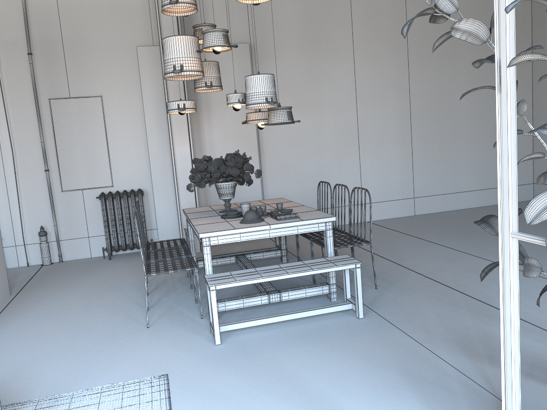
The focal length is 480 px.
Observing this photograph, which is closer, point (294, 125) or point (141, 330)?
point (141, 330)

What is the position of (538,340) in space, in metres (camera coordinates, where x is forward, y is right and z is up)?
(3.32, 1.82, -0.93)

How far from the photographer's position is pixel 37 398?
3.07 metres

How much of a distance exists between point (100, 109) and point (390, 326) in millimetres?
5265

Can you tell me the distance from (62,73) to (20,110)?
79 centimetres

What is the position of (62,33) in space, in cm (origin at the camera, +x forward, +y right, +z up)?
(677, -297, 242)

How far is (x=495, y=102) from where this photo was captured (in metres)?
8.69

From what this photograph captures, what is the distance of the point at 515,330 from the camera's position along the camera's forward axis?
164 centimetres

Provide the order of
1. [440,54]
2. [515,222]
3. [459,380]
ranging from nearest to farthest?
[515,222] → [459,380] → [440,54]

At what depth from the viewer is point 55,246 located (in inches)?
277

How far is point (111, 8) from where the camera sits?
6.90m

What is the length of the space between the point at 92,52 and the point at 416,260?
5272mm

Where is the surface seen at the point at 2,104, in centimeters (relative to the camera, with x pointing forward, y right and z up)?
(667, -376, 139)

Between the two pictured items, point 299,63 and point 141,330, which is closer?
point 141,330

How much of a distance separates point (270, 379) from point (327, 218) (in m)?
1.65

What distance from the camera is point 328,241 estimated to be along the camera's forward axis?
172 inches

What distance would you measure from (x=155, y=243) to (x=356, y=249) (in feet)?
8.51

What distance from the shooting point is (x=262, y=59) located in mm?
7526

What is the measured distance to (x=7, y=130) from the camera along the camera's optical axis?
6.72 meters

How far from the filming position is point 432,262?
17.9ft

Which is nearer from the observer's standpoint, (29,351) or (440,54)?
(29,351)

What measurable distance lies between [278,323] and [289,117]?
6.73 ft

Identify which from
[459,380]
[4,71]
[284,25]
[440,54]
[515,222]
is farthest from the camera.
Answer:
[440,54]
